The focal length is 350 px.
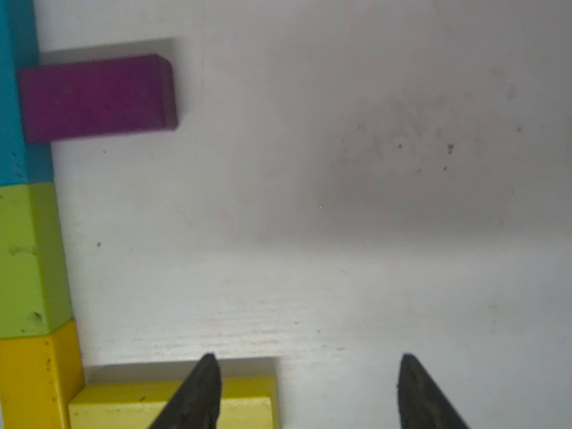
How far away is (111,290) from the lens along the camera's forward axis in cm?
17.1

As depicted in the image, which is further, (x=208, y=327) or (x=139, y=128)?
(x=208, y=327)

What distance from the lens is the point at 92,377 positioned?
180 millimetres

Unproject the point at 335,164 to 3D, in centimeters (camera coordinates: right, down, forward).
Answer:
(2.2, -2.1, 15.2)

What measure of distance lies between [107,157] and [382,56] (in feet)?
0.424

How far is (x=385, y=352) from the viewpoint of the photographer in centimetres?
16.4

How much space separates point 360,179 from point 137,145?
10.1 cm

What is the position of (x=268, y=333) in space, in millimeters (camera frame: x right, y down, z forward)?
(-8, 50, 167)

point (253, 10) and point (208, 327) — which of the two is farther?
point (208, 327)

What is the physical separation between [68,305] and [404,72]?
181 millimetres

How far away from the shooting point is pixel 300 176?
15.4 centimetres

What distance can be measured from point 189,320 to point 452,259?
0.122 meters

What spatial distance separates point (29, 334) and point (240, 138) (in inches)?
4.72

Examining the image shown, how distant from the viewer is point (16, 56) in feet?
0.473

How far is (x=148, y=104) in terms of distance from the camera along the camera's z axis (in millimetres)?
140

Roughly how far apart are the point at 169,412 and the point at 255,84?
116mm

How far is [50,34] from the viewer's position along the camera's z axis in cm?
15.3

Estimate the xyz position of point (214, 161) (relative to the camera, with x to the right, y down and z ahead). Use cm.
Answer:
(-3.1, -2.3, 15.6)

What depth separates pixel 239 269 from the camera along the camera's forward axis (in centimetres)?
16.3

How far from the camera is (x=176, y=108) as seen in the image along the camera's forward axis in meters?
0.154
